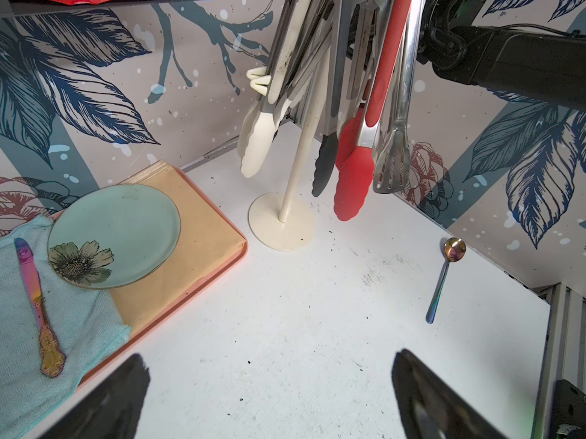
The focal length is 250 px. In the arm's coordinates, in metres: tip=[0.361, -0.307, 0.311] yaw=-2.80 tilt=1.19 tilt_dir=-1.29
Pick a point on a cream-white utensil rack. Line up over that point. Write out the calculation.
Cream-white utensil rack: at (282, 230)
Where the gripper would land: (232, 426)
Offset right in the image ≈ 0.073 m
Offset up in the image ≈ 0.290 m
Image right, in the arm's axes = (cos(yaw), sin(yaw)) = (cos(-2.80), sin(-2.80)) = (-0.942, -0.335)
Image up, in the arm's axes = (-sin(yaw), cos(yaw)) = (0.335, -0.942)
Move = offset right × image right + offset up × image up = 0.073 × (-0.942, -0.335) + 0.290 × (0.335, -0.942) = (0.028, -0.298) m
Target = tip + move = (0.361, -0.307) + (0.028, -0.298) = (0.389, -0.605) m
Length of the move = √(0.028² + (-0.298)²) = 0.299 m
Lined up before the move (within 0.02 m)? 0.299 ≥ 0.02, so no
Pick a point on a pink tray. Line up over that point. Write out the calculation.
Pink tray: at (219, 268)
Where the gripper would land: (232, 426)
Offset right in the image ≈ -0.039 m
Offset up in the image ≈ 0.201 m
Image right, in the arm's axes = (cos(yaw), sin(yaw)) = (cos(-2.80), sin(-2.80)) = (-0.942, -0.335)
Image up, in the arm's axes = (-sin(yaw), cos(yaw)) = (0.335, -0.942)
Move = offset right × image right + offset up × image up = -0.039 × (-0.942, -0.335) + 0.201 × (0.335, -0.942) = (0.104, -0.176) m
Target = tip + move = (0.361, -0.307) + (0.104, -0.176) = (0.465, -0.483) m
Length of the move = √(0.104² + (-0.176)²) = 0.204 m
Lined up before the move (within 0.02 m)? 0.204 ≥ 0.02, so no
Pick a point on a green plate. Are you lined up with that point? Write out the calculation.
Green plate: at (125, 230)
Where the gripper would land: (232, 426)
Offset right in the image ≈ -0.207 m
Offset up in the image ≈ 0.250 m
Image right, in the arm's axes = (cos(yaw), sin(yaw)) = (cos(-2.80), sin(-2.80)) = (-0.942, -0.335)
Image up, in the arm's axes = (-sin(yaw), cos(yaw)) = (0.335, -0.942)
Move = offset right × image right + offset up × image up = -0.207 × (-0.942, -0.335) + 0.250 × (0.335, -0.942) = (0.279, -0.166) m
Target = tip + move = (0.361, -0.307) + (0.279, -0.166) = (0.640, -0.473) m
Length of the move = √(0.279² + (-0.166)²) = 0.325 m
Lined up (within 0.02 m)? 0.325 ≥ 0.02, so no
